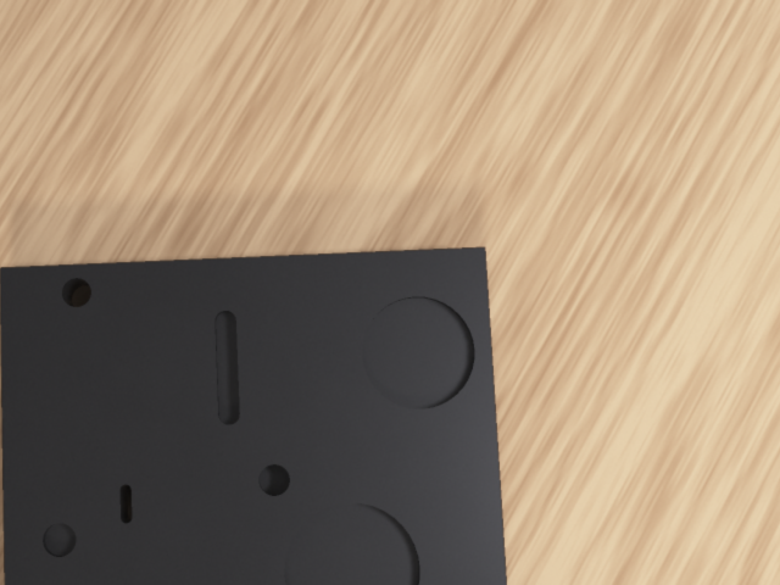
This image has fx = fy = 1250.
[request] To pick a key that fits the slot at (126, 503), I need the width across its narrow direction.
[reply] 0.4 centimetres
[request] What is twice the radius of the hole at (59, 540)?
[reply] 1.2 centimetres
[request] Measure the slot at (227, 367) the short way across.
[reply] 0.8 centimetres
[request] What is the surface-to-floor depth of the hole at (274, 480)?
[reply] 1.0 centimetres
